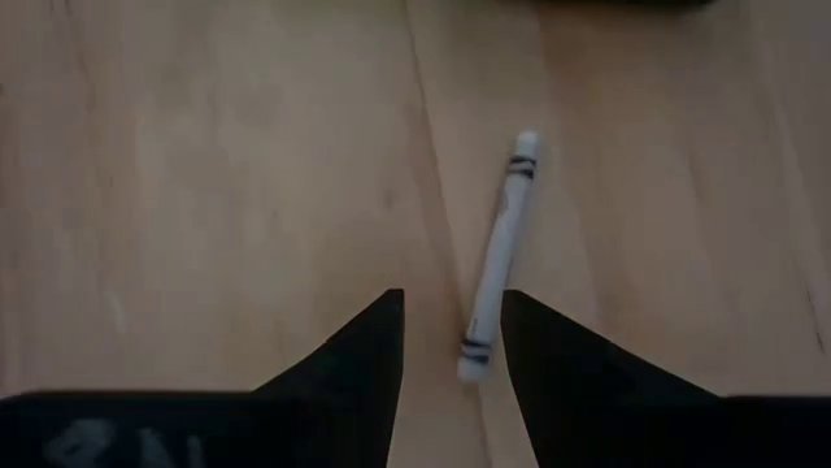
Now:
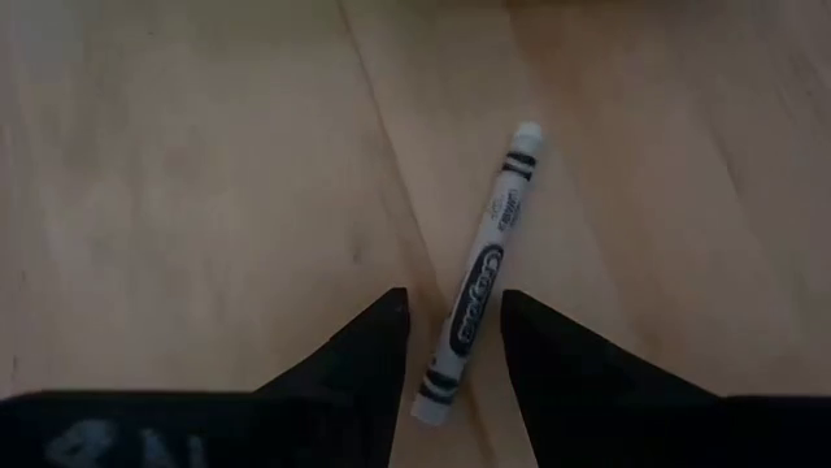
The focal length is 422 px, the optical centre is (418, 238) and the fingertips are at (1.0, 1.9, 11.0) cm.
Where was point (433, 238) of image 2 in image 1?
[454, 215]
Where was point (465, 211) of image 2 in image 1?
[482, 195]
